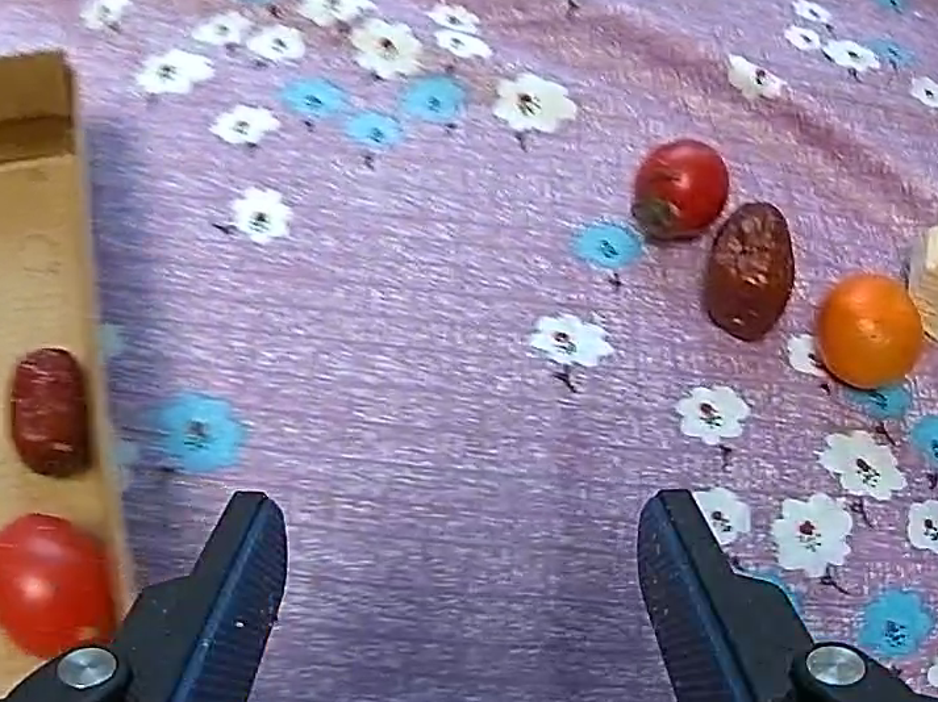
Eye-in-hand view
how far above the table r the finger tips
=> The tips are 5.7 centimeters up.
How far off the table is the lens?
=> The camera is at 18.3 centimeters.
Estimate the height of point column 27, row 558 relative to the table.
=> It's 3.0 centimeters up.
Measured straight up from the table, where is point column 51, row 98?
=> It's 2.5 centimeters up.
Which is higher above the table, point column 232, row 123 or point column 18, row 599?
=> Point column 18, row 599 is higher.
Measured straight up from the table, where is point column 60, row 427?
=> Its height is 1.7 centimeters.
